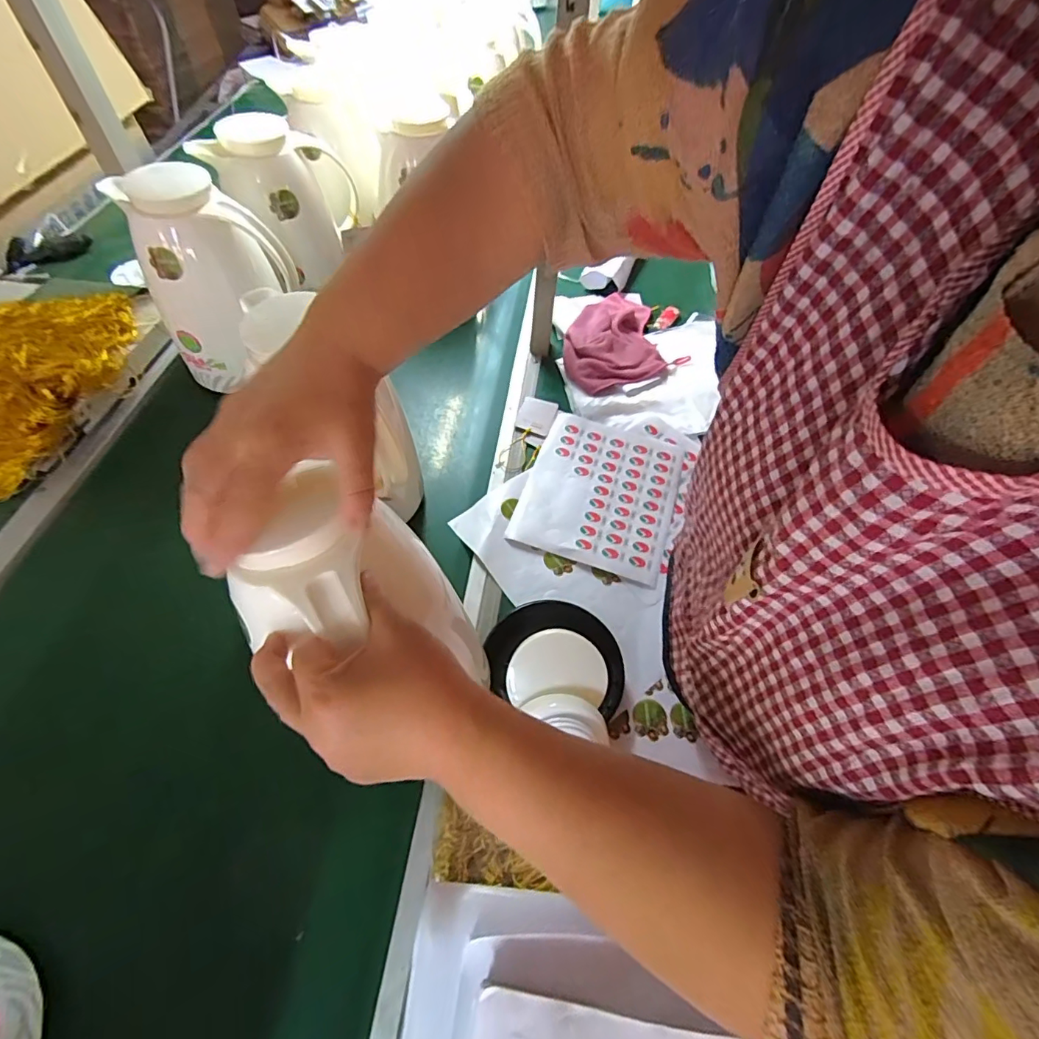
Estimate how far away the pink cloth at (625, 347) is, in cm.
80.1
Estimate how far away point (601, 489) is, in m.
0.648
